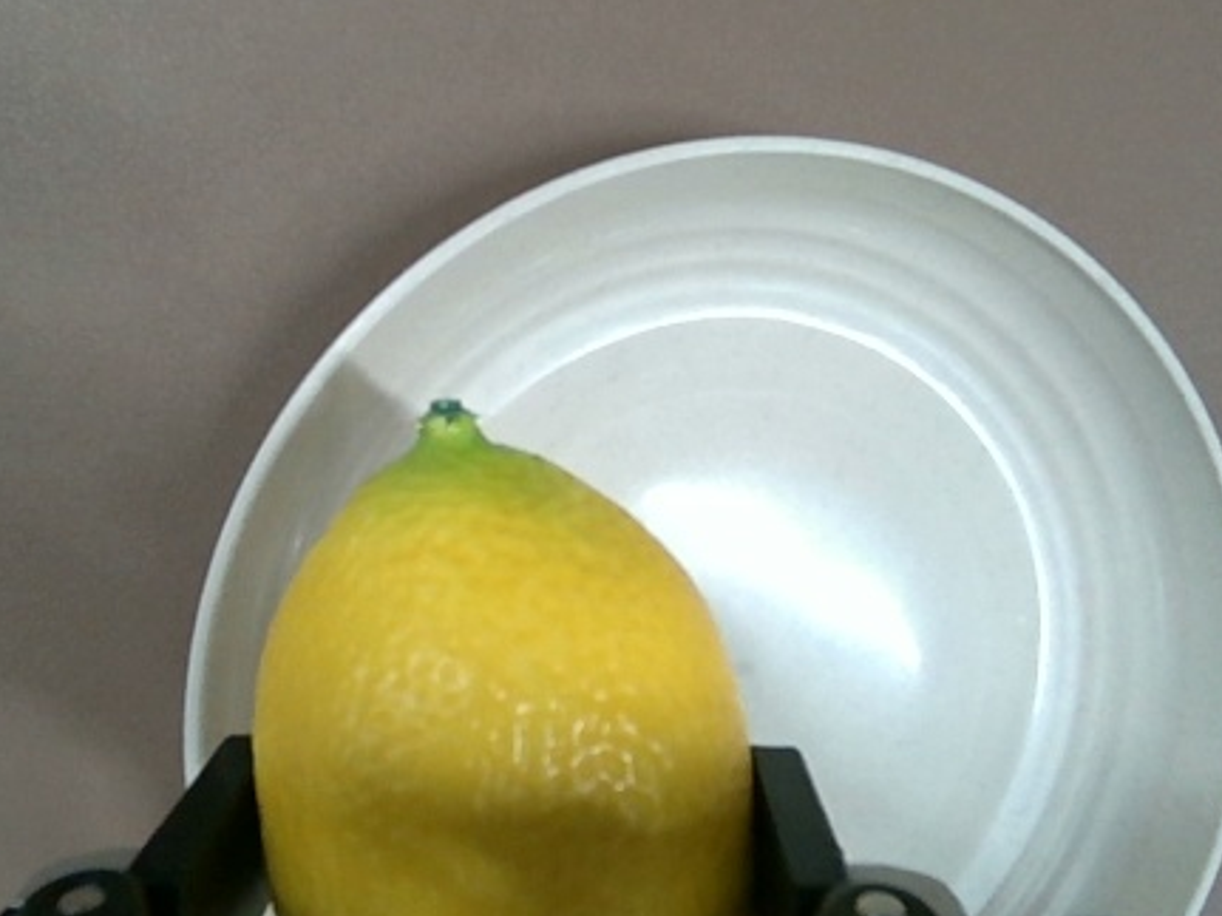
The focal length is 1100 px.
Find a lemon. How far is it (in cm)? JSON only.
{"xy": [500, 735], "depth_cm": 12.7}
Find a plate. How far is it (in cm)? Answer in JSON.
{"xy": [928, 463], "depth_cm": 21.6}
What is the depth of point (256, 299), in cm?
19.5
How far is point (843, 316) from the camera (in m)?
0.209
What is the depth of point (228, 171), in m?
0.192
